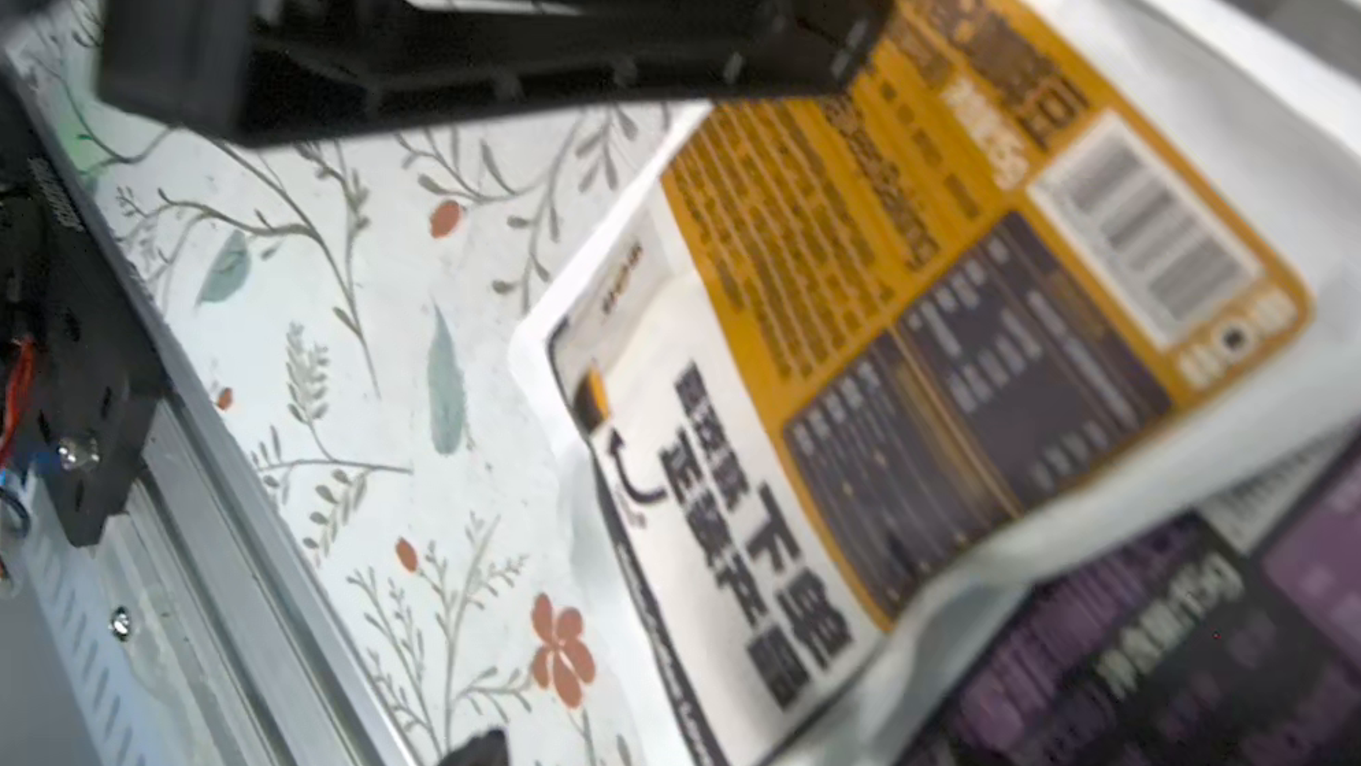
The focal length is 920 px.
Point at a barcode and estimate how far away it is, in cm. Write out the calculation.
Location: (1150, 239)
Edges: (1072, 149), (1213, 310)
Size in the image = √((1213 - 1072)² + (310 - 149)²) = 214 px
Actual size ≈ 2.3 cm
Depth = focal length × actual size / size in the image = 920 × 2.3 / 214 = 9.9 cm
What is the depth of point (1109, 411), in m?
0.102
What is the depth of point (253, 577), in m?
0.244
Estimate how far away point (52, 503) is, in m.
0.303
